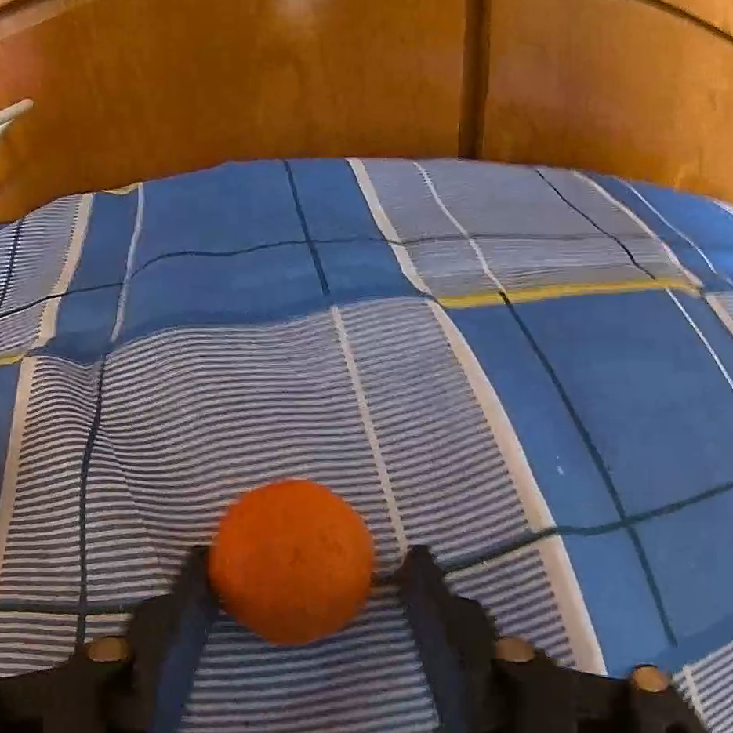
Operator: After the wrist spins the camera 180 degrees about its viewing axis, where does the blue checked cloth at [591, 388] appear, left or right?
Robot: left
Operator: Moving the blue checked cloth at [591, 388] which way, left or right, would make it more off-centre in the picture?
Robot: right
